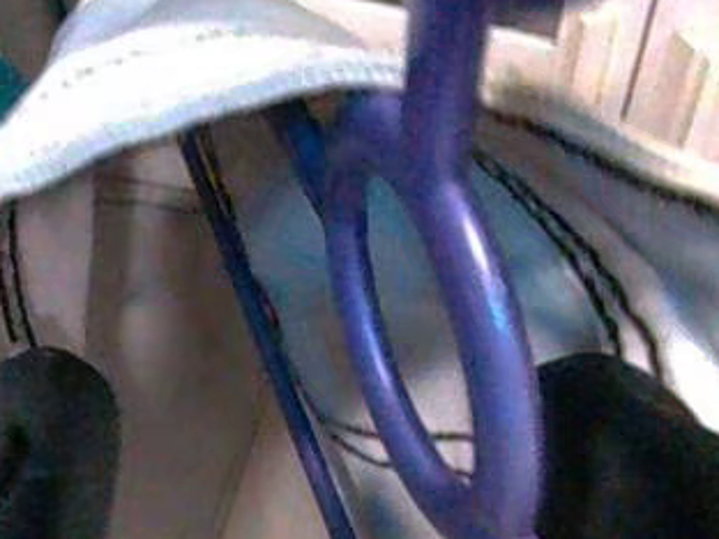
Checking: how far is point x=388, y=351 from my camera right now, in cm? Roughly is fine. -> 10 centimetres
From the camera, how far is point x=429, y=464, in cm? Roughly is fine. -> 9 centimetres
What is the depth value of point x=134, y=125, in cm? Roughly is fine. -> 8 centimetres
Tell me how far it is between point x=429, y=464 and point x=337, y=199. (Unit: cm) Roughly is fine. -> 3 centimetres
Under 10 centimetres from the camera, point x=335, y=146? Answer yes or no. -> yes
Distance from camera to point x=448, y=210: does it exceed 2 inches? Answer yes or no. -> yes
